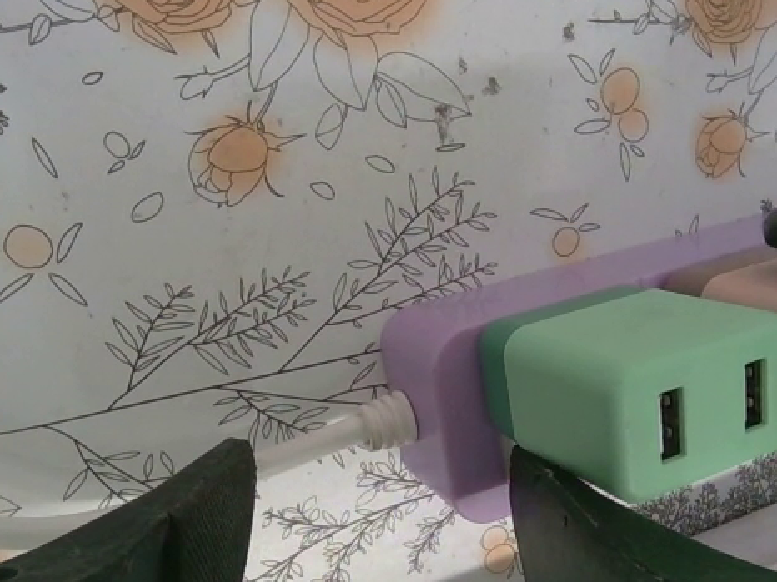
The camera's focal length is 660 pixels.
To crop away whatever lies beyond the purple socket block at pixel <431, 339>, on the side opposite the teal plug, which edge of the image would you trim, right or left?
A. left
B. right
A. left

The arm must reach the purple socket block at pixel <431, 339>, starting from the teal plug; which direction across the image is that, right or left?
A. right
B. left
B. left

